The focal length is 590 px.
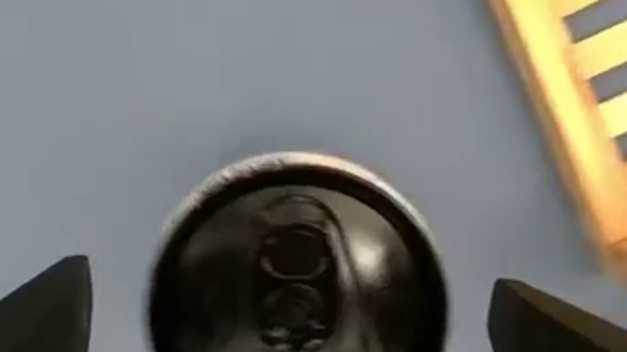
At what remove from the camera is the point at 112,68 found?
0.242 meters

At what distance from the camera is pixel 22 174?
0.782 feet

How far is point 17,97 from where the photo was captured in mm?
239

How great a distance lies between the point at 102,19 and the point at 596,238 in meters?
0.224

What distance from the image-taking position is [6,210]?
0.238m

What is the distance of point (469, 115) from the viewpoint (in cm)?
25.2

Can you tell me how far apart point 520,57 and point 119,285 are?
0.190 m

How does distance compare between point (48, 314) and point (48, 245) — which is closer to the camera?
point (48, 314)

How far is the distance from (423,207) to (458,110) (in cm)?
4.2

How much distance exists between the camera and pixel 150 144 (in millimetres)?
243

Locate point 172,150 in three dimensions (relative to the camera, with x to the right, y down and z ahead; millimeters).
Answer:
(-60, -11, 244)

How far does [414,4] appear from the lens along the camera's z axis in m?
0.249

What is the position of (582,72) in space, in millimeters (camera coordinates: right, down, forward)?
(109, -42, 253)

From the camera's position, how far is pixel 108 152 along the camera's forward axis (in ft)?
0.793

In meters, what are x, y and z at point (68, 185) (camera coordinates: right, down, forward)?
(-0.105, 0.004, 0.240)

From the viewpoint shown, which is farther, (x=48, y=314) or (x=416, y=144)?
(x=416, y=144)

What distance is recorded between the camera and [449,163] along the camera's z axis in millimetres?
252

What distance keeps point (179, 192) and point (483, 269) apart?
0.436ft

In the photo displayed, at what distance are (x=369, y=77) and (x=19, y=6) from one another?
5.96 inches

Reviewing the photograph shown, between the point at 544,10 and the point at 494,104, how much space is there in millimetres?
40

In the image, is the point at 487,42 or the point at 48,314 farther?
the point at 487,42
